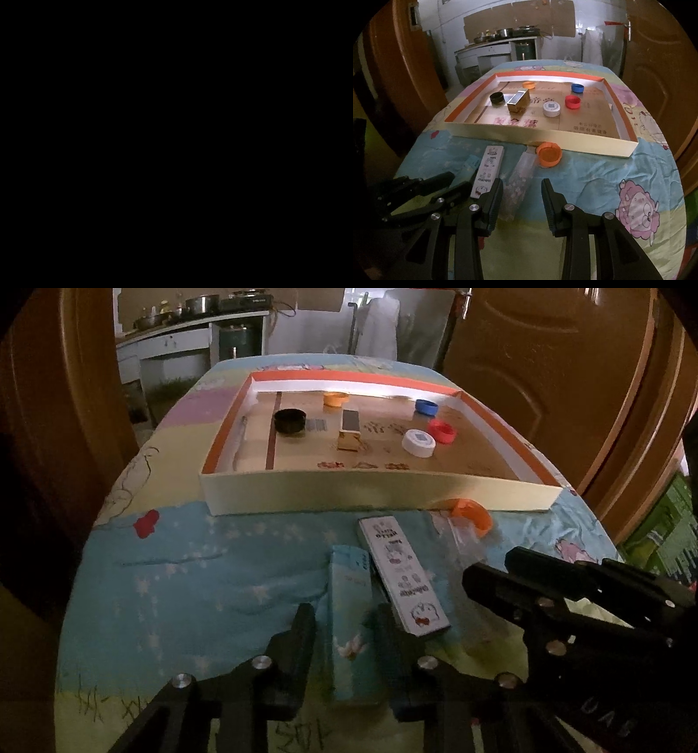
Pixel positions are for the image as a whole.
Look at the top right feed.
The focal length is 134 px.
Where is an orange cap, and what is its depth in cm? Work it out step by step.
Pixel: (549, 154)
Edge pixels: (546, 141), (553, 166)
Size in pixels = √((553 - 546)² + (166 - 141)²) = 26 px
True size ≈ 3.3 cm
Distance from the camera = focal length · true size / size in pixels = 134 · 3.3 / 26 = 17.0 cm
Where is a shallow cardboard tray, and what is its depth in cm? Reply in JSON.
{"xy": [568, 146], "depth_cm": 16.3}
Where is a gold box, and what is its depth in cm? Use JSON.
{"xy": [519, 101], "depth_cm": 22.9}
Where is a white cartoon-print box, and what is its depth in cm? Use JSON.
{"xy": [487, 170], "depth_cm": 15.5}
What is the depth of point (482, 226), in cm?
6.5
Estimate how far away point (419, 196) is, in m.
0.143
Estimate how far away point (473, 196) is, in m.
0.134
